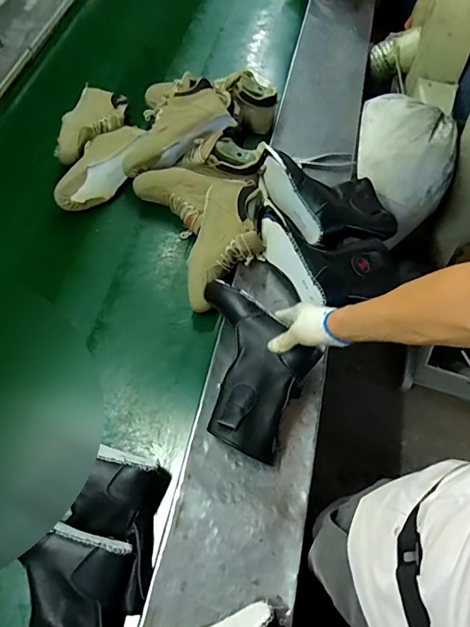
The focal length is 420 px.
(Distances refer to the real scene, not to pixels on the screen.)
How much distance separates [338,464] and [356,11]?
1.594 metres

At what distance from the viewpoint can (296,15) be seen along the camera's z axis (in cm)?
149.6

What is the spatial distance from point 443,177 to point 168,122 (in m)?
0.744

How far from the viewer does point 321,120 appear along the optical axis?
1.162 meters

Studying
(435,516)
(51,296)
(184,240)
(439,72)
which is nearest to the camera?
(435,516)

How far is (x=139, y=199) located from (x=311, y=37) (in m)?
0.860

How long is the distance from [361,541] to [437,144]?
1048 mm

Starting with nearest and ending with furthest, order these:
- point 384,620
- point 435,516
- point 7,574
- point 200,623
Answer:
point 435,516 < point 384,620 < point 200,623 < point 7,574

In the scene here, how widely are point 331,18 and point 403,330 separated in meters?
1.448

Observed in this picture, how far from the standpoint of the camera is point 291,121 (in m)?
1.134

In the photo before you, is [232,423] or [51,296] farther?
[51,296]

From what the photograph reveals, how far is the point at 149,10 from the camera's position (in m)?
1.336

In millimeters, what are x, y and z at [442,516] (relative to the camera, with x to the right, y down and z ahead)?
(174, 170, 351)

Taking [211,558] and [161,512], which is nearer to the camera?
[211,558]

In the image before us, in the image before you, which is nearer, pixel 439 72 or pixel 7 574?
pixel 7 574

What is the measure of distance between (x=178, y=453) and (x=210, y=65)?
1.196m

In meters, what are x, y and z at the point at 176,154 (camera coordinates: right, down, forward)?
(-0.140, -0.380, 1.002)

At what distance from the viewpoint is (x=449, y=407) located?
148.7 centimetres

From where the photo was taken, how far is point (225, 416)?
716 millimetres

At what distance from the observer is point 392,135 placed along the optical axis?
113.2 cm

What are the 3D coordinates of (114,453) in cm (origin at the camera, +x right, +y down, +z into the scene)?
(-21.4, 24.9, 74.3)

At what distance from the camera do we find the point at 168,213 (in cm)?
104.4

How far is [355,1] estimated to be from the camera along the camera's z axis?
1521 mm
